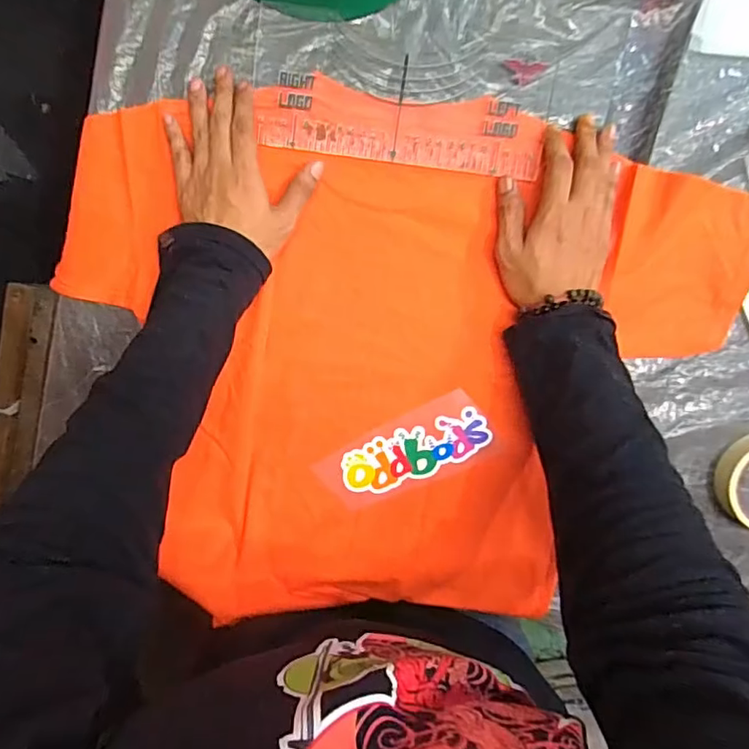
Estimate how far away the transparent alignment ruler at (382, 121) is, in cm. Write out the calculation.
Edge pixels: (254, 102), (542, 144)
Real size ~ 25.6 cm
Size in pixels = sqrt((542 - 254)**2 + (144 - 102)**2) = 291 px
Focal length ~ 550 px
Depth = focal length * real size / size in pixels = 550 * 25.6 / 291 = 48.4 cm
